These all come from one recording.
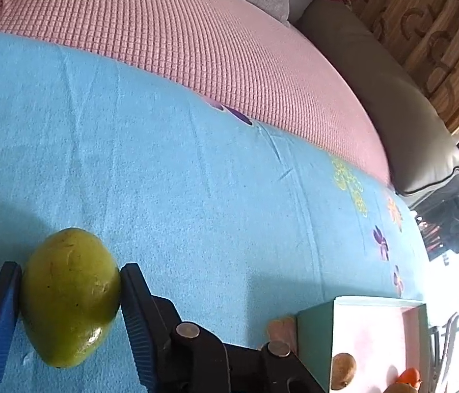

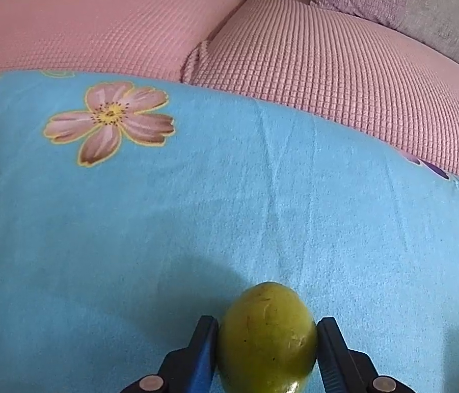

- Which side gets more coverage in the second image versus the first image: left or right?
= left
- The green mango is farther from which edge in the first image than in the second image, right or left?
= right
